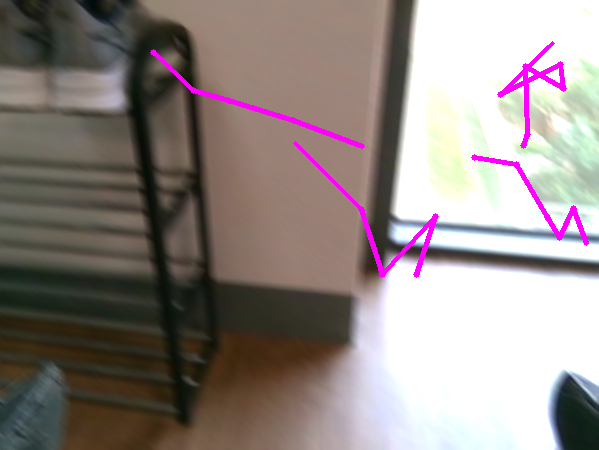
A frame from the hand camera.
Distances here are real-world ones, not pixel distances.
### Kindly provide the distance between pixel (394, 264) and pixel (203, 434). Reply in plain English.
The distance separating pixel (394, 264) and pixel (203, 434) is roughly 23.4 inches.

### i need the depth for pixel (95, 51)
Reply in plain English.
The picture puts pixel (95, 51) at a depth of 24.8 inches.

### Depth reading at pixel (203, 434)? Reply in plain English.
The camera is separated from pixel (203, 434) by 35.6 inches.

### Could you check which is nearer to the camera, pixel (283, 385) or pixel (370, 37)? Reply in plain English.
From the camera's viewpoint, the closer of pixel (283, 385) and pixel (370, 37) is pixel (370, 37).

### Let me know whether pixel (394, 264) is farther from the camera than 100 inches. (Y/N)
N.

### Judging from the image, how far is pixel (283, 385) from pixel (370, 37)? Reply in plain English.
The estimated distance from pixel (370, 37) to pixel (283, 385) is 22.5 inches.

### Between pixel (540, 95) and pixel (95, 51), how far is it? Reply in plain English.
Going straight from pixel (95, 51) to pixel (540, 95) covers 34.6 inches.

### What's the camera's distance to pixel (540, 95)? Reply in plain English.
Seen from the camera, pixel (540, 95) lies at a depth of 46.4 inches.

